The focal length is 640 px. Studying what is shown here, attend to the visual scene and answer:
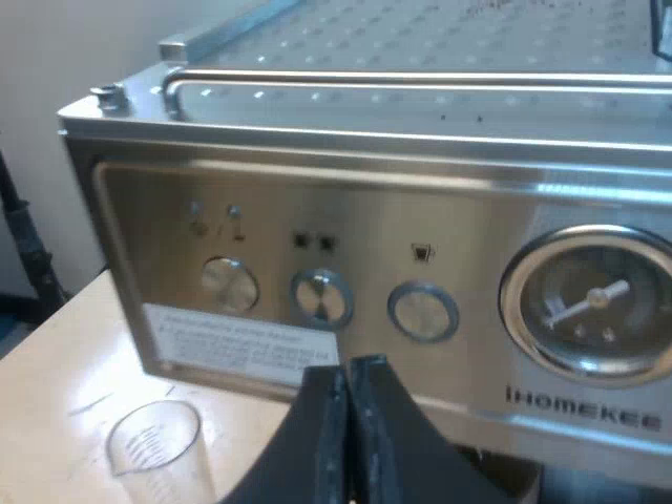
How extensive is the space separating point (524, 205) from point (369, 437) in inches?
3.18

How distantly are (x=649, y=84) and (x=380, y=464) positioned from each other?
4.69 inches

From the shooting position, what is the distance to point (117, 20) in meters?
1.06

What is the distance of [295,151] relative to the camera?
0.542 ft

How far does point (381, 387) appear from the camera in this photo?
10.3 cm

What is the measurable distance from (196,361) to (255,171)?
80mm

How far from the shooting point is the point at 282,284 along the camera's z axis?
7.43 inches

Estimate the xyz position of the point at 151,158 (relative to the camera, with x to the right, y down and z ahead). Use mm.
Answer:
(-55, -30, 182)

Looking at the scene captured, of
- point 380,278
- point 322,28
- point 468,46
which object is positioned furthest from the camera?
point 322,28

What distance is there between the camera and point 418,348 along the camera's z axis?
18.4 centimetres

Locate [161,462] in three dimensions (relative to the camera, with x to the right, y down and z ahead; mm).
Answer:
(-111, 120, 389)

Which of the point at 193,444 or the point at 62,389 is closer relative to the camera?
the point at 193,444

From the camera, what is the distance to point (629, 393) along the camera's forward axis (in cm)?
16.8

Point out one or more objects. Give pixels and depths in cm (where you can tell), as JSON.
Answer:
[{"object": "rail", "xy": [420, 79], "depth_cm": 17.2}, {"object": "clear measuring glass", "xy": [158, 446]}, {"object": "wooden table", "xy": [63, 369], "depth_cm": 59.1}, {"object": "round buttons", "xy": [320, 297], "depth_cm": 18.7}]

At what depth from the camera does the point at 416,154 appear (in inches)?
6.15

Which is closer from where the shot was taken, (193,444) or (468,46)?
(468,46)

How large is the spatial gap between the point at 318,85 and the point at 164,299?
0.09 m

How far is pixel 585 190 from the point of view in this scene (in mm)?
145
